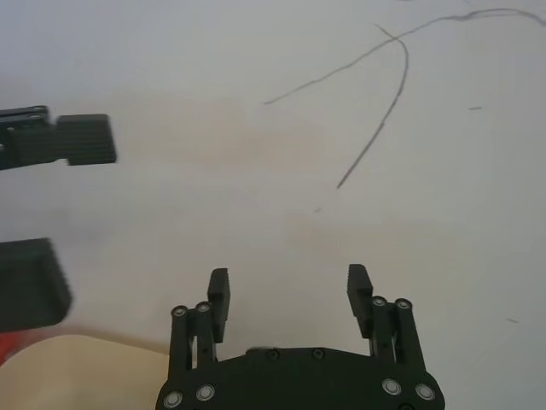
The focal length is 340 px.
In camera coordinates, point [423, 137] has a depth of 218 millimeters.
The distance between the lens and point [371, 49] is 196 millimeters.
The distance separating point [423, 137] and point [62, 169] is roughly 264 millimeters.
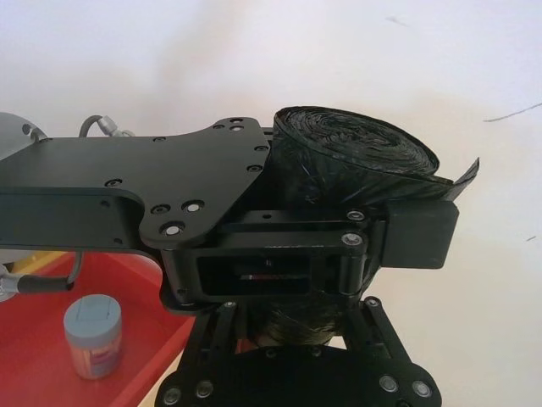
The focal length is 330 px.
In camera coordinates, point [41, 80] has a depth of 358 millimeters.
The distance between the lens and point [464, 24] is 194 millimeters.
The distance separating point [124, 41] and point [69, 119] is roughly 133 millimeters.
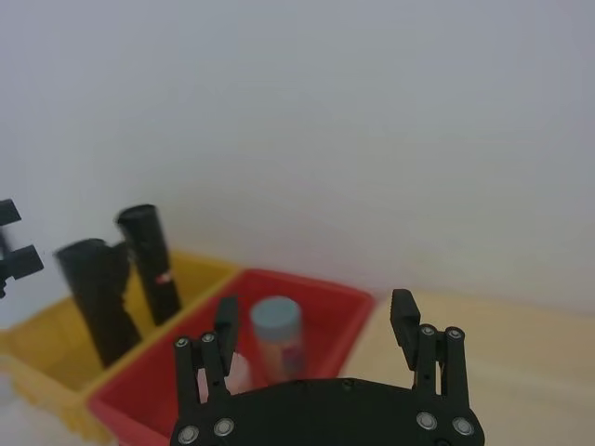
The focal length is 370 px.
In camera coordinates, point [114, 247] has a depth of 365 millimeters.
The distance between the lens and point [456, 177] is 339 millimeters.
The distance separating point [456, 177] and point [359, 206] is roughly 105 millimeters.
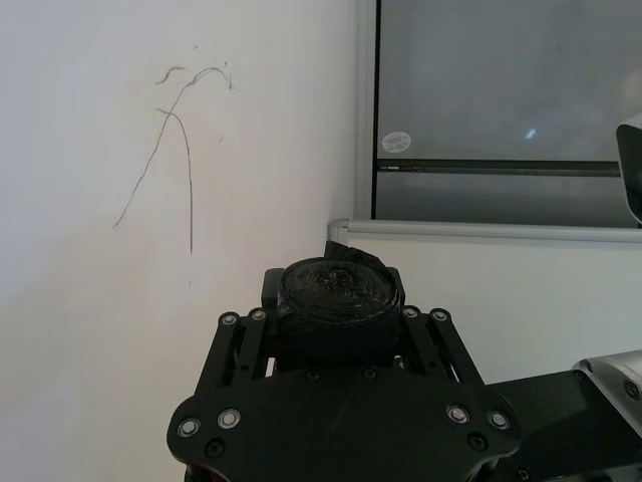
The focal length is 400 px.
In camera coordinates, point [562, 307] has a depth of 895 millimeters.
The distance between the lens and point [126, 465] is 263 millimeters.
The distance separating point [288, 185] and point [126, 465] is roughly 381 millimeters.
